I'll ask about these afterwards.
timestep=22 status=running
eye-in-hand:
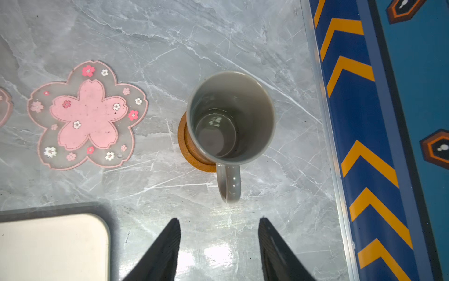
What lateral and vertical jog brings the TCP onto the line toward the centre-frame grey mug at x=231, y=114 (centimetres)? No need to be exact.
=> right 2 / up 1
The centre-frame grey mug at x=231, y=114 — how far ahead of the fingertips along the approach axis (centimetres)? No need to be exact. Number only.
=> 16
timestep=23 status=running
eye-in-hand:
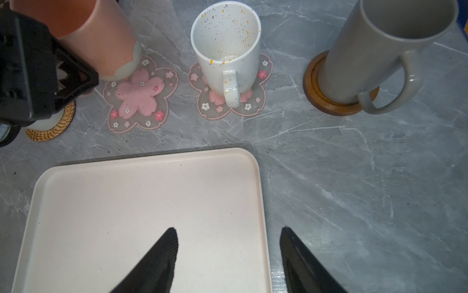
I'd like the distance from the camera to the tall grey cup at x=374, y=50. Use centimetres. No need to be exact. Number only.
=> 16
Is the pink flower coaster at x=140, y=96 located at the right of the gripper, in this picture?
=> no
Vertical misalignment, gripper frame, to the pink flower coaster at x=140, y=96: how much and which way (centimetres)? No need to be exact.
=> up 2
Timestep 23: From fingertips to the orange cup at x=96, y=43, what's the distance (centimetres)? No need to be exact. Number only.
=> 21
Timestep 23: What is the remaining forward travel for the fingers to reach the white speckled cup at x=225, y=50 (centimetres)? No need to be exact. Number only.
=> 26
